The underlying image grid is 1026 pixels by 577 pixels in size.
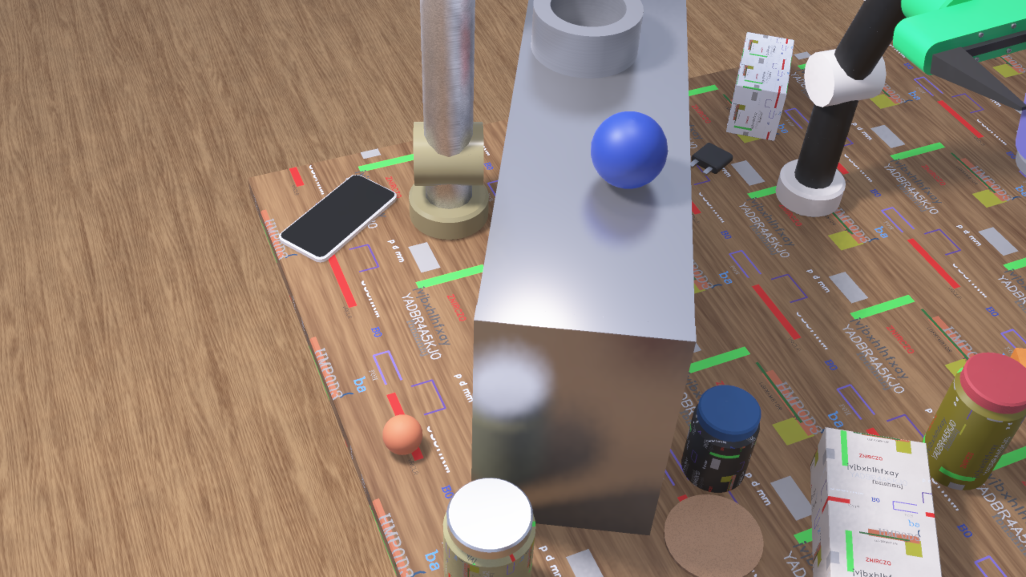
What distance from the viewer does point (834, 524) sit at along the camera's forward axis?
3.167 feet

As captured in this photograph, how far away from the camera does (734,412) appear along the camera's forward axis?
1.005 m

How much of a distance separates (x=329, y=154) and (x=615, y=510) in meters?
1.842

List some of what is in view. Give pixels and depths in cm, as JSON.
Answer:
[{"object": "plug", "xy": [711, 159], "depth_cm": 140.5}, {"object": "jar", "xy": [489, 530], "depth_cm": 88.1}]

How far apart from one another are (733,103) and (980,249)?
14.23 inches

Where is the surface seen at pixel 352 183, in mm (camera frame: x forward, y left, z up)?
(1353, 202, 133)

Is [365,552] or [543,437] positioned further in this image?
[365,552]

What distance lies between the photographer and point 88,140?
2675 mm

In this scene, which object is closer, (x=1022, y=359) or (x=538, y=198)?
(x=538, y=198)

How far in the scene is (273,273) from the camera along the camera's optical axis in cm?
237.5

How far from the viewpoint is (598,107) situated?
1.030 meters

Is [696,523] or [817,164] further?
[817,164]

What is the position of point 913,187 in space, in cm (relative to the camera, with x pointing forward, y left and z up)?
(140.0, -52.1, 13.1)

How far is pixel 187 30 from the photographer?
303.2 cm

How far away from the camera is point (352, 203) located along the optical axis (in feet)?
4.349

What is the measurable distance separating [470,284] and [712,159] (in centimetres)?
38.4

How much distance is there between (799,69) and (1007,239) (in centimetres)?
40.7

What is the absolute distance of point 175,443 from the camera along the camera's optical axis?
6.722 feet
